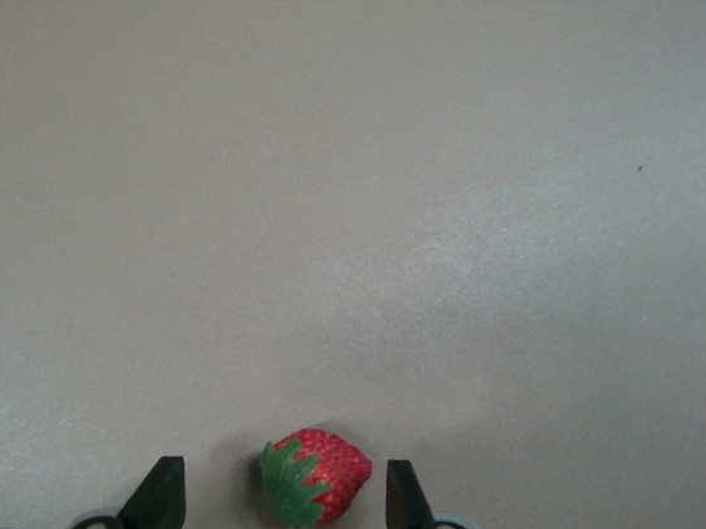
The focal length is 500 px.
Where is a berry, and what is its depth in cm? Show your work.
Position in the image: (315, 477)
Endpoints: (265, 446), (350, 505)
Apparent size = √((350 − 265)² + (505 − 446)²) = 103 px
Real size ≈ 3.4 cm
Depth = focal length × real size / apparent size = 500 × 3.4 / 103 = 16.5 cm
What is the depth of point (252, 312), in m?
0.19
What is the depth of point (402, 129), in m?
0.21
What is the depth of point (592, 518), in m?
0.19
